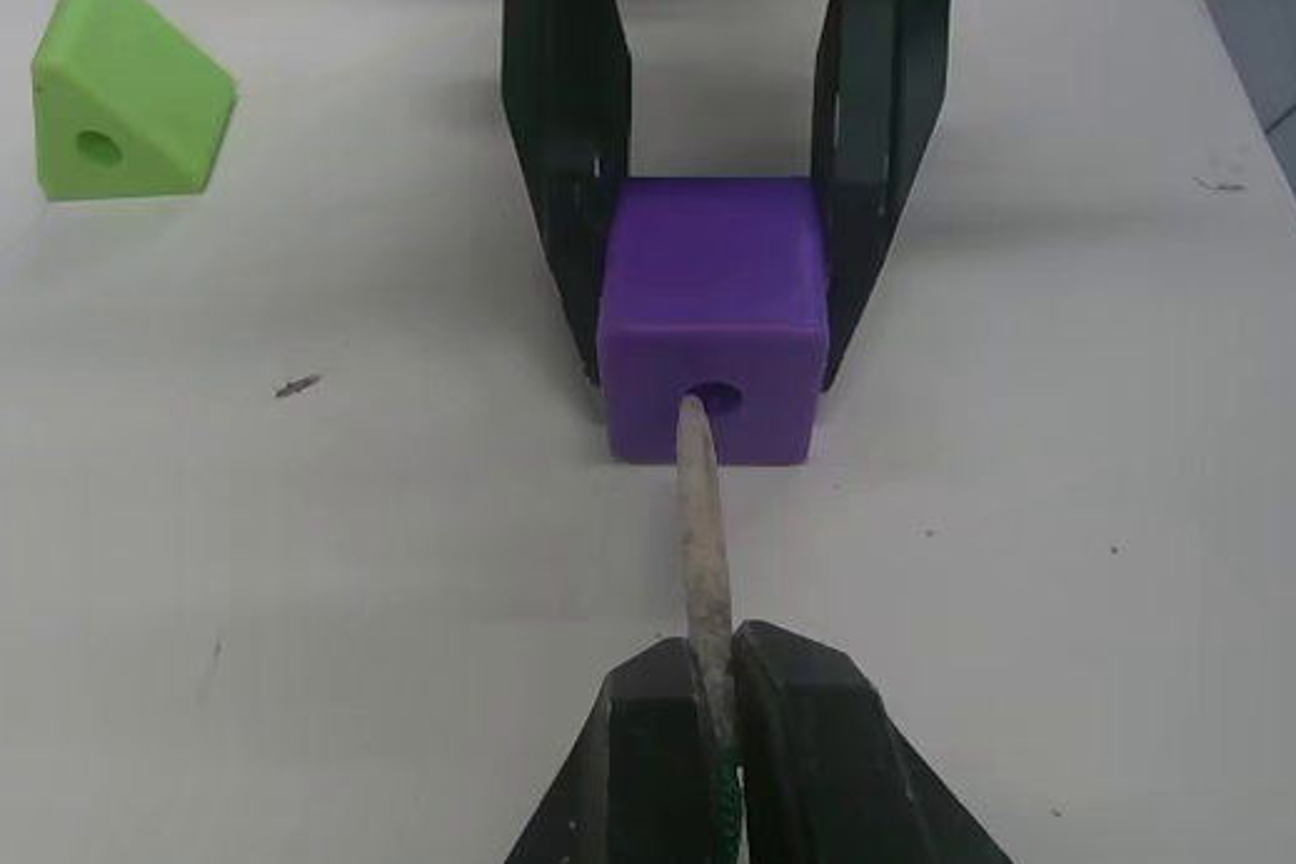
the purple block at 715,300 physical width ... 3 cm
